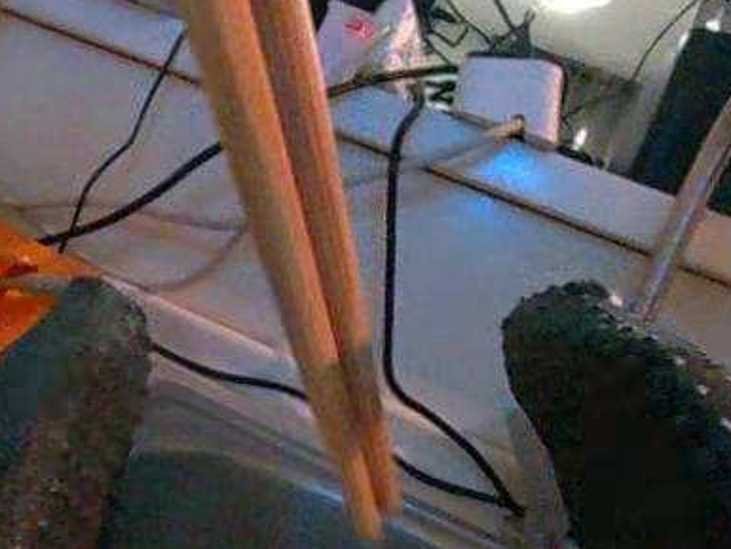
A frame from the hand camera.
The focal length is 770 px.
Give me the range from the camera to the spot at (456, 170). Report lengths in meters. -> About 0.489 m.
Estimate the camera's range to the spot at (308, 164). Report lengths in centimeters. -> About 9.3 cm.
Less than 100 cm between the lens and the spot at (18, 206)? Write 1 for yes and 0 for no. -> 1
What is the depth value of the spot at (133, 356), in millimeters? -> About 92 mm.
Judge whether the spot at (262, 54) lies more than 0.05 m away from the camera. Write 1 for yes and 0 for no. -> 1
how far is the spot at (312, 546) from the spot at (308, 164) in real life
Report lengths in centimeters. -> About 37.8 cm.
